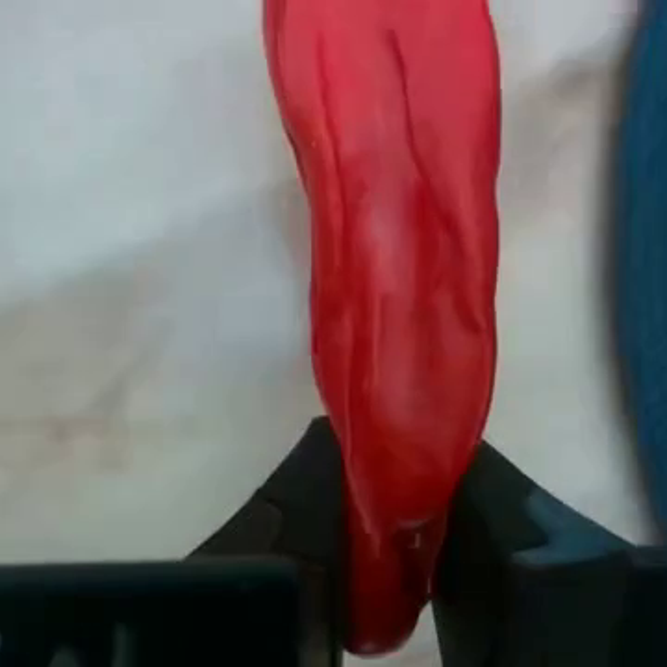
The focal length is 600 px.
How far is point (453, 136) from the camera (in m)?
0.081
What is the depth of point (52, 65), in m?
0.133
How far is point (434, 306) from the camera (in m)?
0.082
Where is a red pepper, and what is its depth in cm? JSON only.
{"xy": [382, 63], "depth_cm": 8.1}
